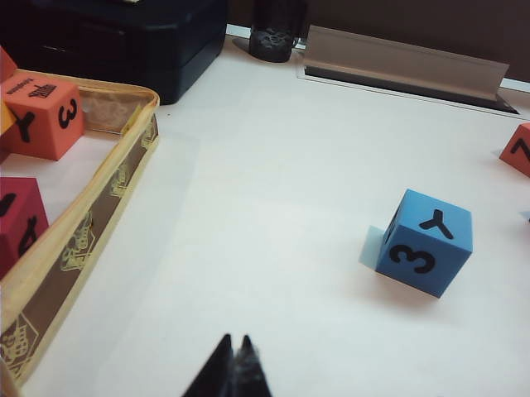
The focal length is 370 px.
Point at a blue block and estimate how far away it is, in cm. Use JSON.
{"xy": [425, 242], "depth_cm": 26.0}
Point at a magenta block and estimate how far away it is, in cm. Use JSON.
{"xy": [20, 220], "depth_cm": 20.8}
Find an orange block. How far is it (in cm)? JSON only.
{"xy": [40, 116], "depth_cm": 30.1}
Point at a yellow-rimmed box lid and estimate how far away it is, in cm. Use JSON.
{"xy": [82, 241], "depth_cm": 23.6}
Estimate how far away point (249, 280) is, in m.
0.263
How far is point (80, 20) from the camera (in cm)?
38.4
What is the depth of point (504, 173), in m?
0.463
